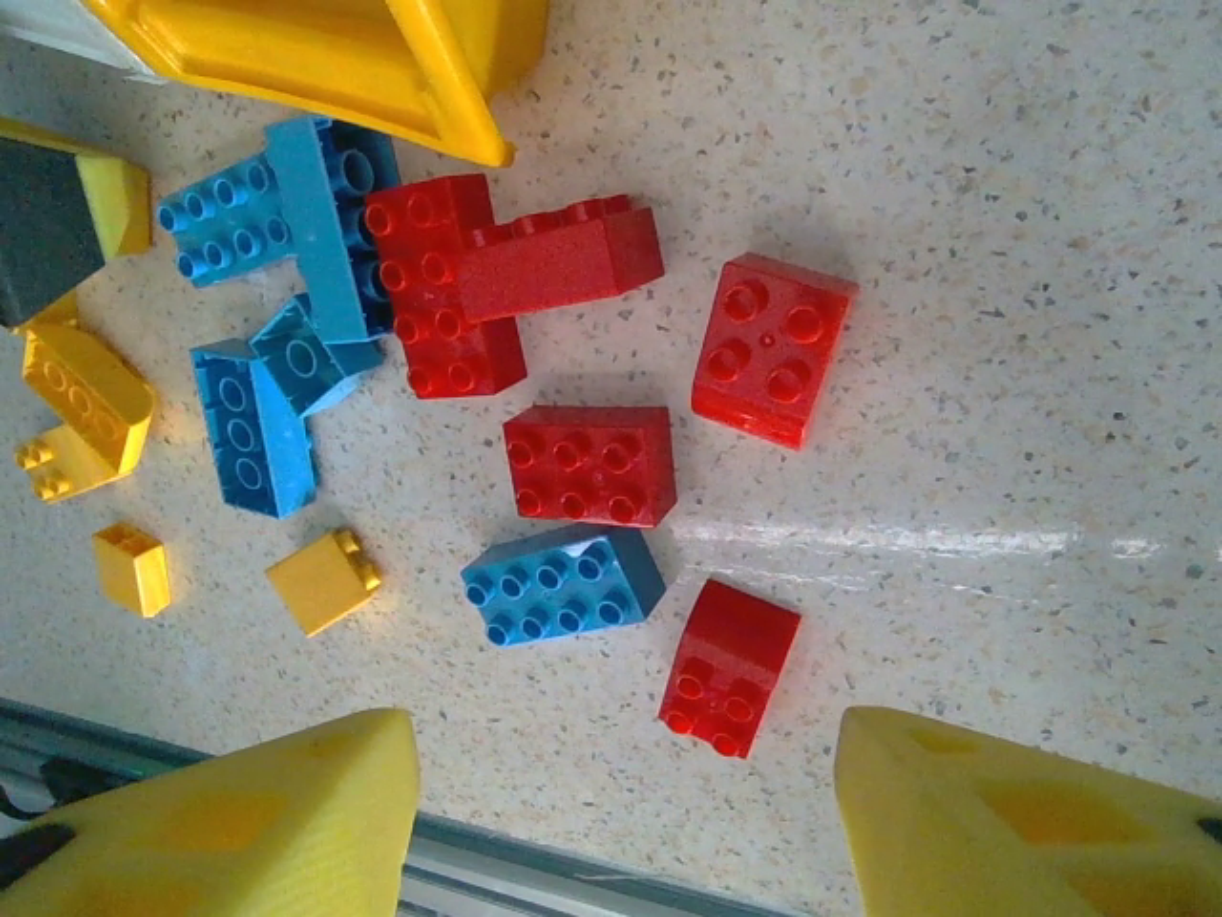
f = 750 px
Question: If this scene were split into depth-ordered layers for compositing, would the layer for the little yellow brick at (325, 581) sit above the layer for the red block at (778, 314)?
[A] no [B] yes
Answer: A

Question: In the camera view, does sliding the blue brick at (566, 581) away from the red block at (778, 314) mean moving it right or left?
[A] left [B] right
Answer: A

Question: Camera's view: is leftward or rightward the way to push the blue brick at (566, 581) so it ends up touching the red block at (778, 314)?
[A] leftward [B] rightward
Answer: B

Question: Assuming the little yellow brick at (325, 581) and the red block at (778, 314) were identical in real size, which would cover fewer pixels, the red block at (778, 314) or the little yellow brick at (325, 581)?
[A] the little yellow brick [B] the red block
Answer: A

Question: With image rows numbered from the top starting at zero, is the row number of the red block at (778, 314) larger than that of the little yellow brick at (325, 581)?
[A] yes [B] no
Answer: B

